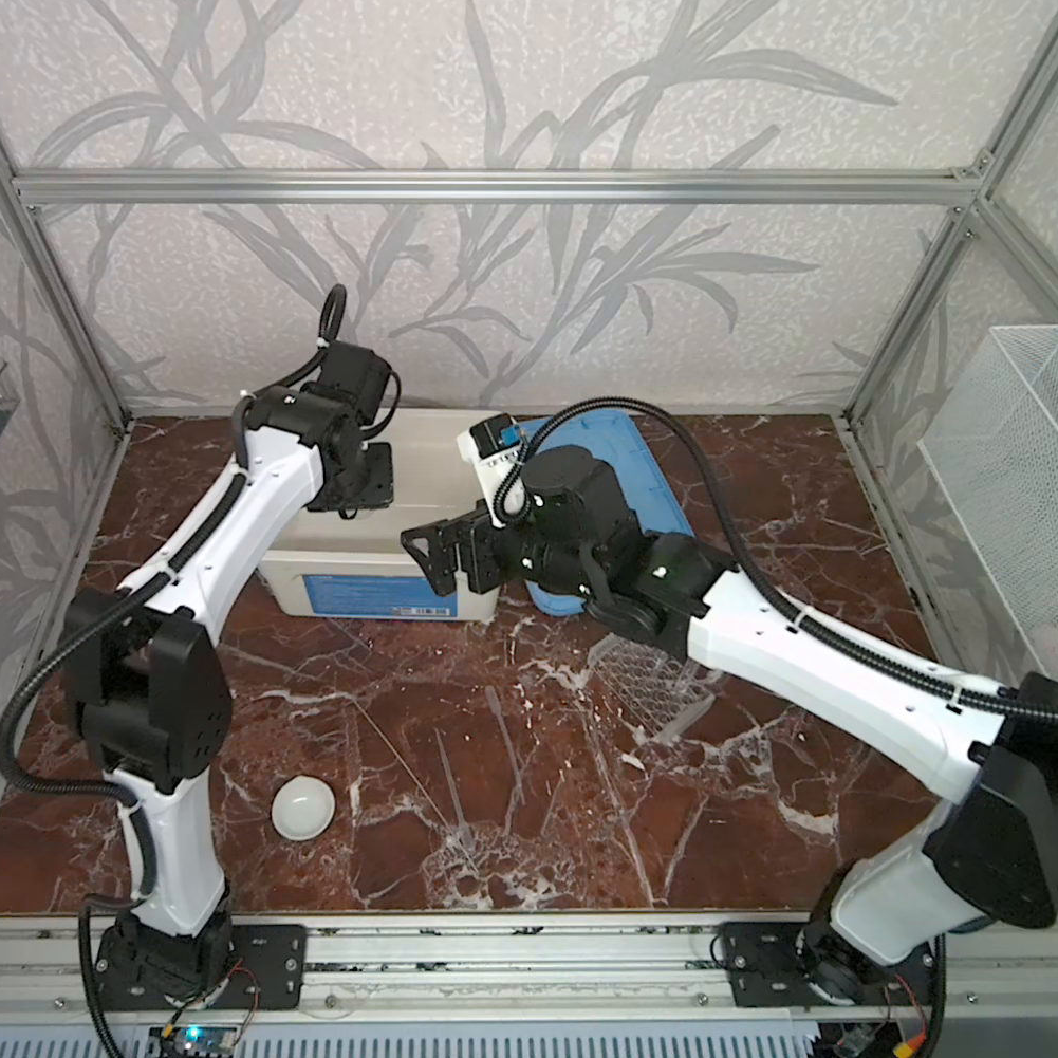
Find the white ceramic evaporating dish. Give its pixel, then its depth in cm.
(302, 808), 83.9 cm
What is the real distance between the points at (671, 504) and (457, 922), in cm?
61.2
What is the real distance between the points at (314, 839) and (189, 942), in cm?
20.2
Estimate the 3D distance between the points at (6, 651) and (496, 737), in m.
0.629
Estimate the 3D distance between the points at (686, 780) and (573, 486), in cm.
49.1
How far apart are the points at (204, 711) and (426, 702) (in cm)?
45.4
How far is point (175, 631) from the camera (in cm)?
48.5
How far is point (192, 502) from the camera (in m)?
1.134
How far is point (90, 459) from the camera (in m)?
1.222
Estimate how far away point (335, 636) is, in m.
0.990
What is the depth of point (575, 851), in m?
0.826
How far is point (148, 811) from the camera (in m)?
0.553
